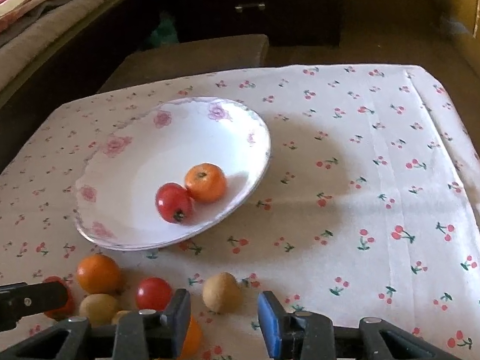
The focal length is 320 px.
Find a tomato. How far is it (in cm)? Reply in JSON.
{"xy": [173, 201], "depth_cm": 24.1}
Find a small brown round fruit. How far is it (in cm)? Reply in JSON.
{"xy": [223, 296], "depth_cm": 20.1}
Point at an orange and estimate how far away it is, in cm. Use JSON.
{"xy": [99, 274], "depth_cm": 22.3}
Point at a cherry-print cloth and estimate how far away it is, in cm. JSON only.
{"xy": [373, 213], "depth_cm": 22.9}
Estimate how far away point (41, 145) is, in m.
0.415
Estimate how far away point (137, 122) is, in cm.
32.8
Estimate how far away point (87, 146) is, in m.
0.381
